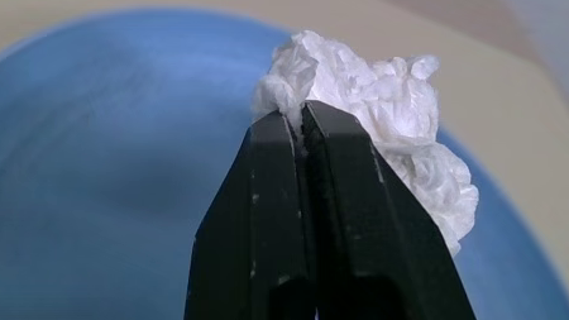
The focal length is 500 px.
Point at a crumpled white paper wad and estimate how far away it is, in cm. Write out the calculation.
Location: (382, 104)
Opposite edges: (285, 45), (471, 175)
Size in pixels = sqrt((471 - 285)**2 + (175 - 45)**2) = 227 px
Real size ~ 5.2 cm
Distance = focal length * real size / size in pixels = 500 * 5.2 / 227 = 11.5 cm
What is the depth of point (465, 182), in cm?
11.4
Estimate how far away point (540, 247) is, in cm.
19.6
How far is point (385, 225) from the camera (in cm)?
6.3
